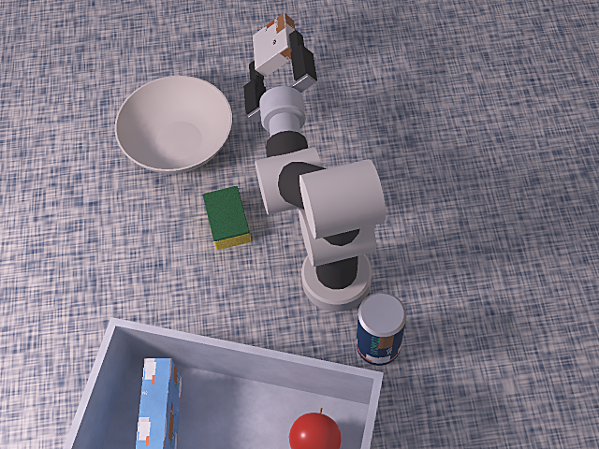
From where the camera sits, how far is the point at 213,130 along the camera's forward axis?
1.408m

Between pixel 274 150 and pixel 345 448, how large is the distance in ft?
1.436

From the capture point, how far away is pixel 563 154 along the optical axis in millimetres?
1371

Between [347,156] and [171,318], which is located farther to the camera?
[347,156]

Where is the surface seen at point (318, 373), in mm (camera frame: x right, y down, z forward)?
(26, 201, 1102)

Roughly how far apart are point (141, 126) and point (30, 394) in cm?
48.6

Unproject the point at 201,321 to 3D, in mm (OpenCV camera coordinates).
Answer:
(-149, 148, 1247)

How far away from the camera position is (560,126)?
1400 millimetres

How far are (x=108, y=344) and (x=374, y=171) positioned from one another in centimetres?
43.4

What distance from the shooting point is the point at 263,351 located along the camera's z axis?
1093 mm

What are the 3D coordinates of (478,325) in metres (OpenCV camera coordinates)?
(0.269, 0.151, 1.228)

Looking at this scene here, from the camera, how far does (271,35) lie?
1.351 metres

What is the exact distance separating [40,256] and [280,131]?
441 millimetres

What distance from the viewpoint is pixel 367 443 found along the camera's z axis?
102.7 cm

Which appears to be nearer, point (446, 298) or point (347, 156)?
point (446, 298)

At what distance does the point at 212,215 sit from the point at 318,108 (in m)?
0.293

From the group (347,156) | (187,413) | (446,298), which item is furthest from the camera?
(347,156)

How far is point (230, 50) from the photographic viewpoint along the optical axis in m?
1.510

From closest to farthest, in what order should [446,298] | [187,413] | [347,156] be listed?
[187,413], [446,298], [347,156]

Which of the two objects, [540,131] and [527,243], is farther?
[540,131]

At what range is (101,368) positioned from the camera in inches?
43.07

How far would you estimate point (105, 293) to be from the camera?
1.276 m

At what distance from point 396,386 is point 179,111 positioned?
61.2cm
